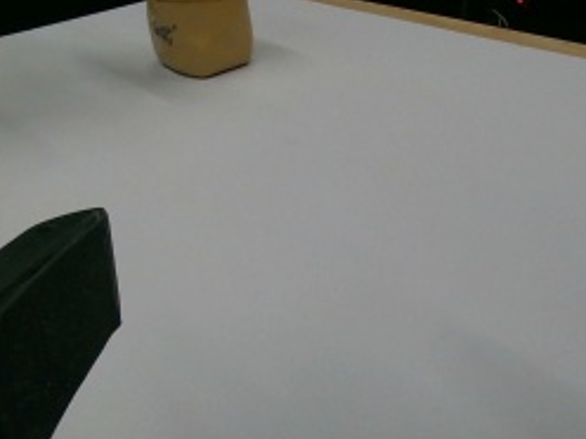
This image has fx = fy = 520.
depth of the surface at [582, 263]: 20cm.
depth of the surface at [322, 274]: 21cm.
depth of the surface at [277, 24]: 48cm.
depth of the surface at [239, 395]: 17cm.
